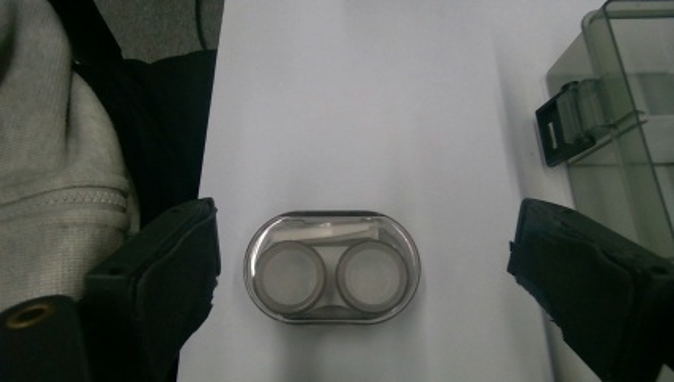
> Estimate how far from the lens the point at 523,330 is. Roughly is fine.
0.13 metres
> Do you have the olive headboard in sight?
no
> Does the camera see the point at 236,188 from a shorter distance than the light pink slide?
not visible
